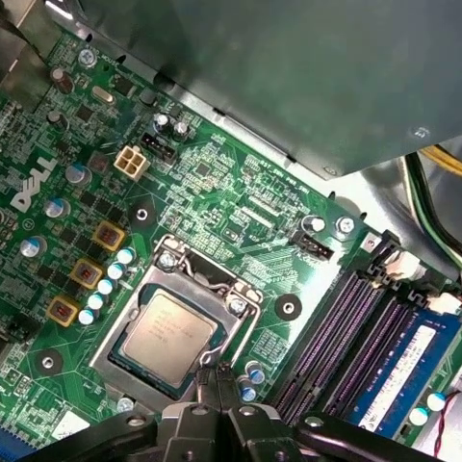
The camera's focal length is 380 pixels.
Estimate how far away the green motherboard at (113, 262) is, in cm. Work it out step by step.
True size ≈ 15.9 cm
Edges: (7, 429), (205, 120)
Size in the image = √((205 - 7)² + (429 - 120)²) = 367 px
Distance from the camera = focal length × true size / size in the image = 380 × 15.9 / 367 = 16.5 cm
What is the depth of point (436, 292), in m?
0.149
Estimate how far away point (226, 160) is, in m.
0.167
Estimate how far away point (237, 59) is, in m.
0.122
